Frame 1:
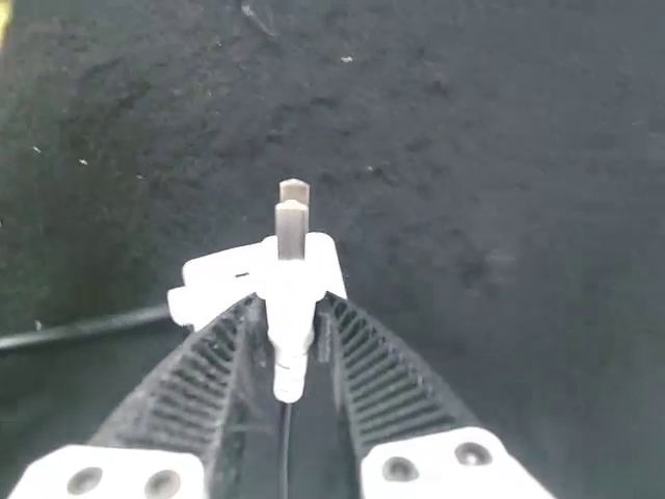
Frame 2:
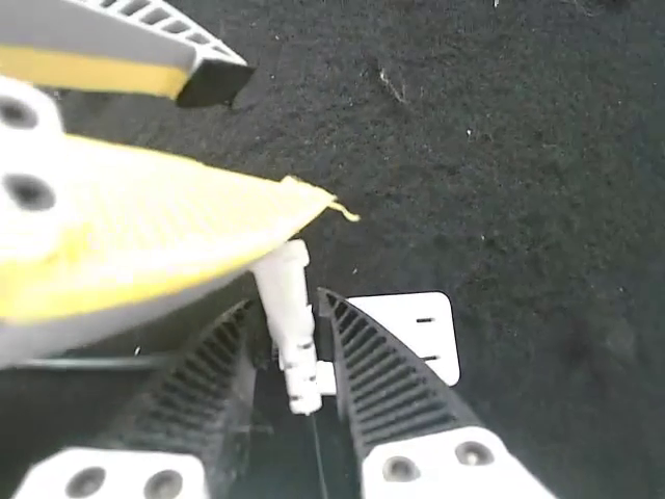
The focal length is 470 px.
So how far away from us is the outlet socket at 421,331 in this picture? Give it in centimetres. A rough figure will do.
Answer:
15 centimeters
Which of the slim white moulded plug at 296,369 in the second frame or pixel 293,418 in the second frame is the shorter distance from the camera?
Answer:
the slim white moulded plug at 296,369 in the second frame
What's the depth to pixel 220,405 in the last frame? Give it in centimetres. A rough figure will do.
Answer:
9 centimeters
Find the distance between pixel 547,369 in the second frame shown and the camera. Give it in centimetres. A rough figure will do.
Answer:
17 centimeters
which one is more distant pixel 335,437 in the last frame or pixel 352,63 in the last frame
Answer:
pixel 352,63 in the last frame
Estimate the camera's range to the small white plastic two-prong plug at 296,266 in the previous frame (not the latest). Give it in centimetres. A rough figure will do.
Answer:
12 centimeters
